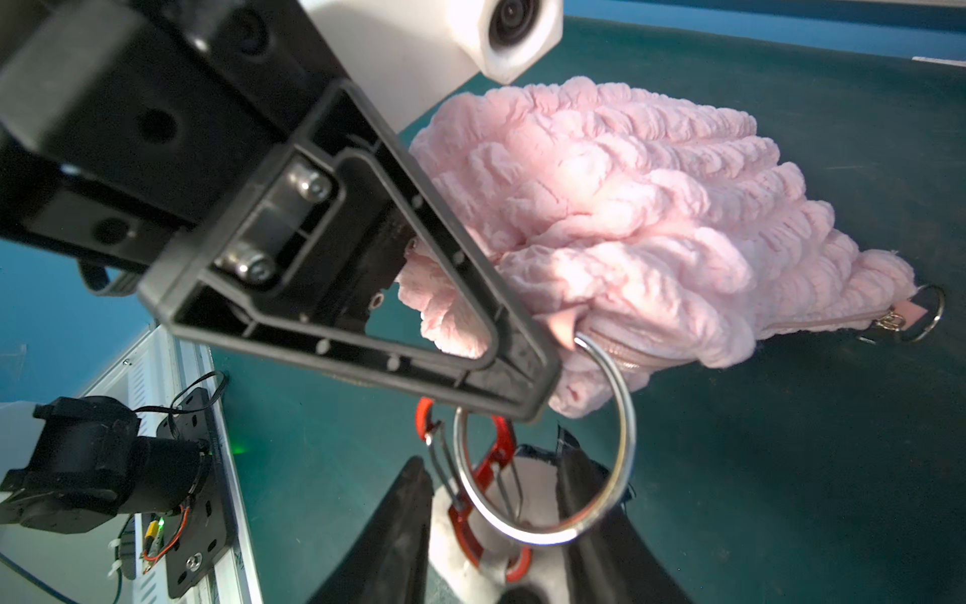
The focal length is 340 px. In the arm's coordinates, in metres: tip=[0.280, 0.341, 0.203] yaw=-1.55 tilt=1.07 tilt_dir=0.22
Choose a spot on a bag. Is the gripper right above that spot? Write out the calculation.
Bag: pixel (627, 209)
Where the gripper would land: (572, 508)
Gap right in the picture ≈ 0.052 m
Gap up in the picture ≈ 0.070 m
Picture right, in the arm's axes = (cos(yaw), sin(yaw)) = (cos(-1.55), sin(-1.55)) = (0.021, -1.000)
Picture up, in the arm's axes = (-sin(yaw), cos(yaw)) = (1.000, 0.021)
Move = gap right × picture right + gap up × picture up = 0.052 × (0.021, -1.000) + 0.070 × (1.000, 0.021) = (0.071, -0.051) m
Goal = tip + move = (0.280, 0.341) + (0.071, -0.051) = (0.351, 0.290) m
Distance to move = √(0.071² + (-0.051)²) = 0.087 m
Lined up (within 0.02 m)? 0.087 ≥ 0.02, so no
